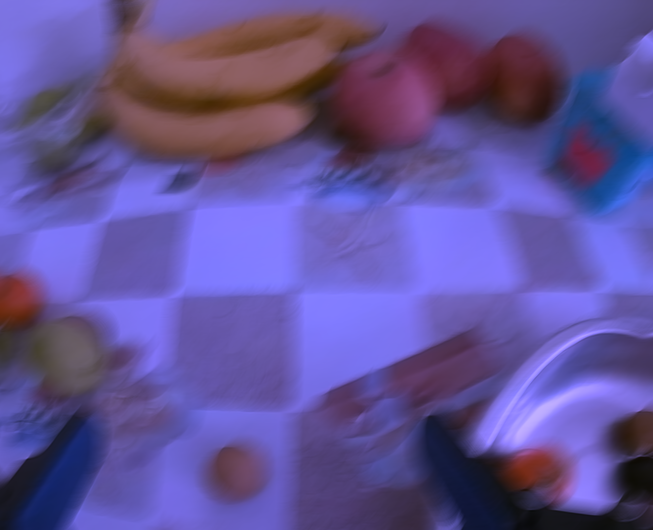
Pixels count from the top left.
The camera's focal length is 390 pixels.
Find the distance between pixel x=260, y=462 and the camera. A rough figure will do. 15 cm
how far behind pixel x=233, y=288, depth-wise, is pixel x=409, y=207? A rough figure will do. 3 cm
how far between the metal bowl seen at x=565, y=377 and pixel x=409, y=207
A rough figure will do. 14 cm
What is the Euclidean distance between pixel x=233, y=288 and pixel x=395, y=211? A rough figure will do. 11 cm
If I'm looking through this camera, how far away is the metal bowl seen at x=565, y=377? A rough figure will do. 17 cm
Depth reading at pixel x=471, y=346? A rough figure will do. 19 cm
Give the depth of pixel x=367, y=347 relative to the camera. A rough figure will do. 19 cm
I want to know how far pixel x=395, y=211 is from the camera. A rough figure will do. 24 cm
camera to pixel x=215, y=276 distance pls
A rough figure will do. 21 cm
